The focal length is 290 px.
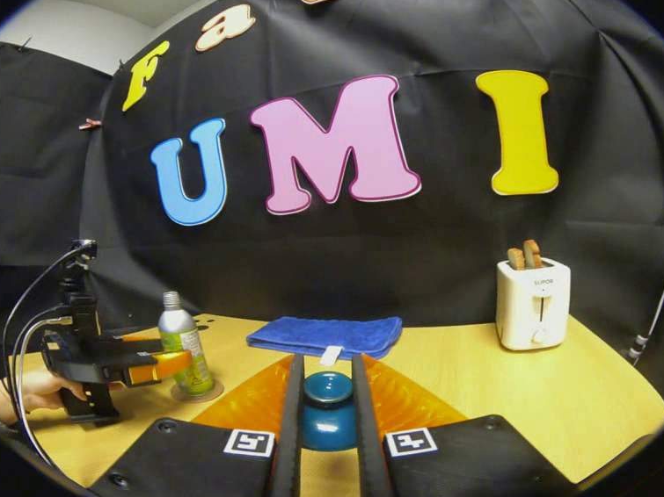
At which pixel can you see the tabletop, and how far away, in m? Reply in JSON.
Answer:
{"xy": [509, 406], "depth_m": 0.255}

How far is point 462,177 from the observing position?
50.9 centimetres

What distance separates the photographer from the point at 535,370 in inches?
12.27

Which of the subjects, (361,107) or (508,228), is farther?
(361,107)

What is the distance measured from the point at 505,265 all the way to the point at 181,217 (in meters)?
0.890

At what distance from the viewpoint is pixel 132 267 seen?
93.2 centimetres

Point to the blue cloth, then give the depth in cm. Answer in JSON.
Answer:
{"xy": [324, 336], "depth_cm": 62.1}

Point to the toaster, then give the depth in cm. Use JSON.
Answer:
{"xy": [534, 302], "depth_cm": 35.1}

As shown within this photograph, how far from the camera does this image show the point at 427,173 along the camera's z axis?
53.5 centimetres

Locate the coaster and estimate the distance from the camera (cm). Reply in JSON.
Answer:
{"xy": [215, 392], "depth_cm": 40.0}

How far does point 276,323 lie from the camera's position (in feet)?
2.407

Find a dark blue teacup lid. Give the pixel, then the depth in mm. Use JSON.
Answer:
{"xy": [328, 388], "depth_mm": 110}

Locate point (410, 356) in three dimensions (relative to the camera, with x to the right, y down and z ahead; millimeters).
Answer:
(151, 237, 494)

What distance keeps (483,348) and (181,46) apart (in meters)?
1.499

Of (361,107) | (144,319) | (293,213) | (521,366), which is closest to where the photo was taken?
(521,366)

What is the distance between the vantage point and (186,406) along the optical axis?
346 millimetres

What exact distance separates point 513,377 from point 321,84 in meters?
0.783

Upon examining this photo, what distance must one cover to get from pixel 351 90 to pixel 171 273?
2.852 feet

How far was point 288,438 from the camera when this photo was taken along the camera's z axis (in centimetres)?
6.8

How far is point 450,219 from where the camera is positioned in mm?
545

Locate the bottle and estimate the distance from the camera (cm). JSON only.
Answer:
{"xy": [182, 342], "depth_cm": 36.0}

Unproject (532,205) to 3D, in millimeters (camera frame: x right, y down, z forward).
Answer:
(408, -95, 461)

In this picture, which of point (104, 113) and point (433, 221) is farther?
point (104, 113)
